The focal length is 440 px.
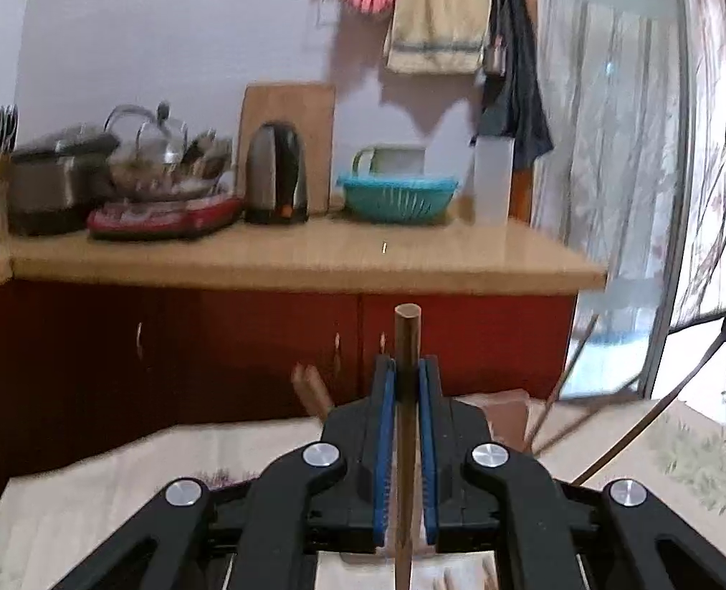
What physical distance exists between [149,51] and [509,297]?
120.9cm

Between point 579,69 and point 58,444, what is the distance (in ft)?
6.319

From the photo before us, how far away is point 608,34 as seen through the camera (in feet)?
3.988

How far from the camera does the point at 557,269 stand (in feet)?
2.205

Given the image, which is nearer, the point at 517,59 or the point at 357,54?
the point at 517,59

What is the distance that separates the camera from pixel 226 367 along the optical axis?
74.6 cm

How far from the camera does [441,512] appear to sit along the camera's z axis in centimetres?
6.8

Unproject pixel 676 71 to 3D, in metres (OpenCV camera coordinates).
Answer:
(1.191, -0.847, 1.217)

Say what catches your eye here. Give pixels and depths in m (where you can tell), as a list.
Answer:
- wooden counter (301, 257): 0.713 m
- teal basket (398, 194): 0.936 m
- dark wooden chopstick (404, 444)
- kettle (274, 181): 0.918 m
- floral cloth (694, 464): 0.439 m

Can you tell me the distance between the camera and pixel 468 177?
46.63 inches

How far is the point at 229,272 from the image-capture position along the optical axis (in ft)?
2.219

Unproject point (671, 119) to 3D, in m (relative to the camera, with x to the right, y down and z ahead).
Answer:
(1.161, -0.654, 1.279)

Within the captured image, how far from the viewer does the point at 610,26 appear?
1.205m

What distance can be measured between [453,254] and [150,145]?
24.98 inches

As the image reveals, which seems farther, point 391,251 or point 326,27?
point 326,27

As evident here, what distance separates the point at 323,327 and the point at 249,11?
0.944m

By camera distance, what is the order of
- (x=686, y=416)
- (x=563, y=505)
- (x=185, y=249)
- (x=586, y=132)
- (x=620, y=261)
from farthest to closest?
(x=620, y=261) > (x=586, y=132) > (x=185, y=249) > (x=686, y=416) > (x=563, y=505)

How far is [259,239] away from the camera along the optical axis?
2.780 ft
